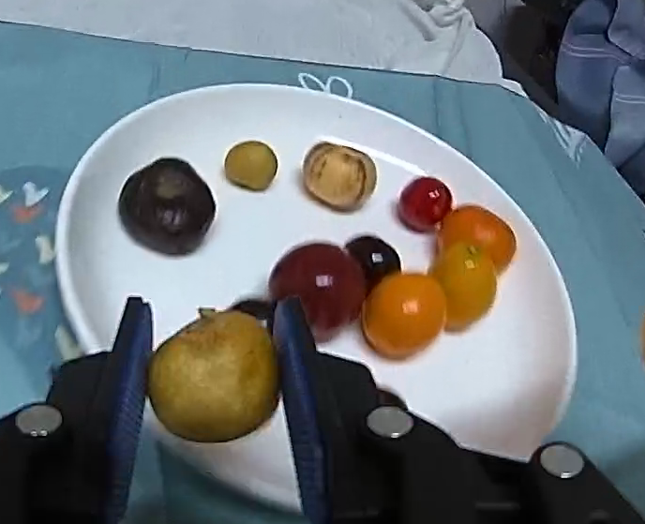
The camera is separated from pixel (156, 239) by 25 centimetres.
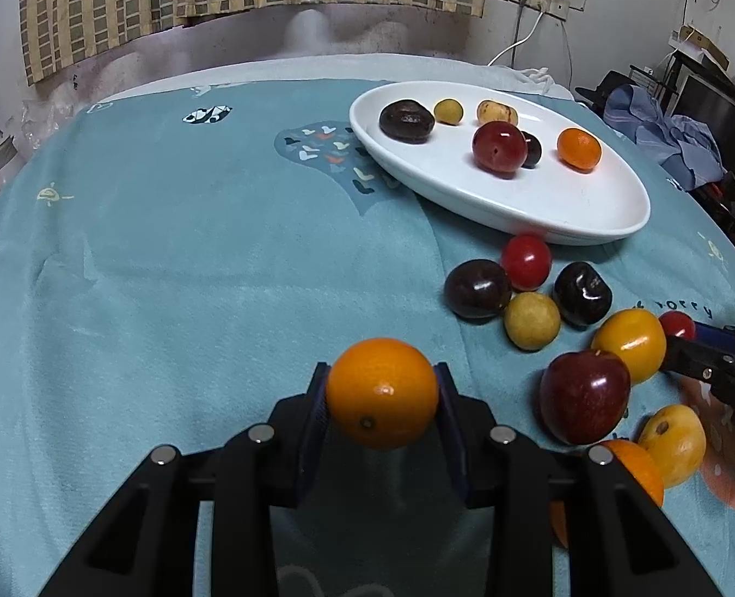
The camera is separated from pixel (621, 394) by 9 centimetres.
